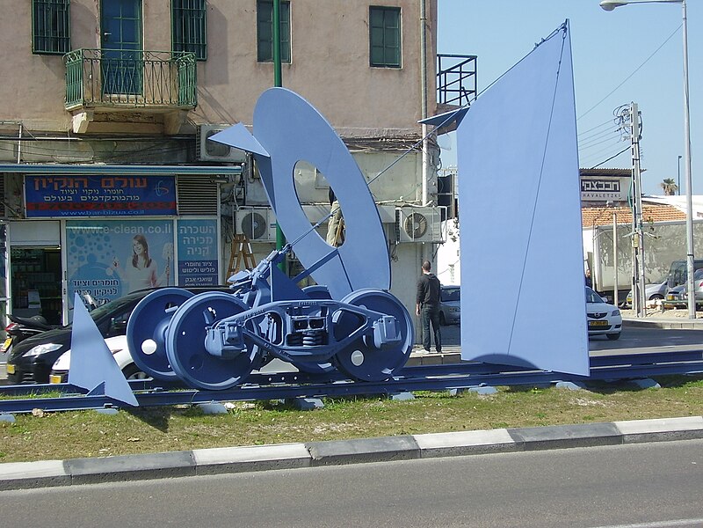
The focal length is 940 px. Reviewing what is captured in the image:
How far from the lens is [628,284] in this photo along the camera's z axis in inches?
1539

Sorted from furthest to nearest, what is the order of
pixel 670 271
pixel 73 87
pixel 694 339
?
pixel 670 271 → pixel 694 339 → pixel 73 87

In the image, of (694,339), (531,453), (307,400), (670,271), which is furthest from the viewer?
(670,271)

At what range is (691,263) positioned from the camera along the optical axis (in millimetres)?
27422

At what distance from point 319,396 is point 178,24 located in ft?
38.7

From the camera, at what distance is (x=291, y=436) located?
8.95 metres

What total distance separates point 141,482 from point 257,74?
14.0m

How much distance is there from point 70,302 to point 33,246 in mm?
1382

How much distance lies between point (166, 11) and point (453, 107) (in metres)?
7.36

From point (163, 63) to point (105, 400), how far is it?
1117 centimetres

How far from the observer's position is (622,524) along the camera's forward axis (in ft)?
20.3

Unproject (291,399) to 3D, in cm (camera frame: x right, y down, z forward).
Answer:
(-66, 149, 1030)

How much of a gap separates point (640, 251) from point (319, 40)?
47.7 ft

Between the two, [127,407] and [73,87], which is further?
[73,87]

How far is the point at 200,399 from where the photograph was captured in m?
9.92

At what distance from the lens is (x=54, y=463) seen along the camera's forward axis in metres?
7.68

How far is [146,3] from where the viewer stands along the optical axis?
19500 millimetres

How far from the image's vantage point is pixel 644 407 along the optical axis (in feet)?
33.9

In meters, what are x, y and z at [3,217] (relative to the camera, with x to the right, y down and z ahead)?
(-7.01, -0.93, 18.89)

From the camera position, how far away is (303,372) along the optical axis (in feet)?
35.3

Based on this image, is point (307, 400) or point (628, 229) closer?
point (307, 400)

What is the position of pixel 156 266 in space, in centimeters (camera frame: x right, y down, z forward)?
(-414, 5, 1994)

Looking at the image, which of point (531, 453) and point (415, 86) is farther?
point (415, 86)
